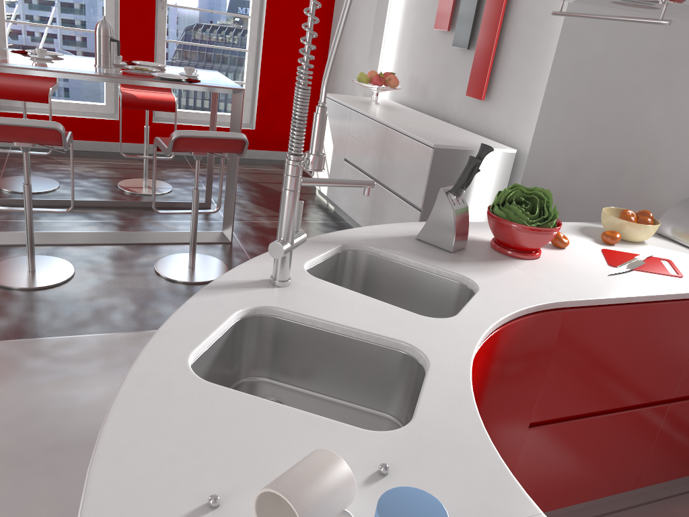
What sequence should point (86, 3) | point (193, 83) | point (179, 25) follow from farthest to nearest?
point (179, 25)
point (86, 3)
point (193, 83)

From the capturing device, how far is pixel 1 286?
297 centimetres

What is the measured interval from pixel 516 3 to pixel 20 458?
3.64 meters

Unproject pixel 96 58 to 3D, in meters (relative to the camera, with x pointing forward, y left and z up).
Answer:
(3.52, 1.46, 1.18)

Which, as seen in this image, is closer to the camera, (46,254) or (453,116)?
(46,254)

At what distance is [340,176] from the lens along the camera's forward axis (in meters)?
4.69

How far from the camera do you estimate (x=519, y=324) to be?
150 cm

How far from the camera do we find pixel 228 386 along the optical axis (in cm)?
129

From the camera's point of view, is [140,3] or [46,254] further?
[140,3]

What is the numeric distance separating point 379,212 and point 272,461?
332cm

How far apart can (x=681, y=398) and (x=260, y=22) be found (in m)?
5.09

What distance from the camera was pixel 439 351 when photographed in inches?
48.2

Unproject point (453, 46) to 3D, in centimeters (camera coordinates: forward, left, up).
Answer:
(444, -81, 157)

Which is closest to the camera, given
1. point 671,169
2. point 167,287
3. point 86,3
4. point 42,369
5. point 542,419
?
point 542,419

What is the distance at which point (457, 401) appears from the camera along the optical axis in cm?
106

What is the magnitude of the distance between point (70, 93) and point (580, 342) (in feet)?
17.0

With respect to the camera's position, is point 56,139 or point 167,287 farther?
point 167,287

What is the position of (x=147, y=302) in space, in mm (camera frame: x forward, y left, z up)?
(3044, 1004, -225)

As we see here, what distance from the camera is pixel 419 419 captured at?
1.00 meters

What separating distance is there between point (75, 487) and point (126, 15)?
4527 mm

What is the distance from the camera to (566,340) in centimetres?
164

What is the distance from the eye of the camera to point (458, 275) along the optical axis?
1.63 meters

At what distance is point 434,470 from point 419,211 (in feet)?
9.28
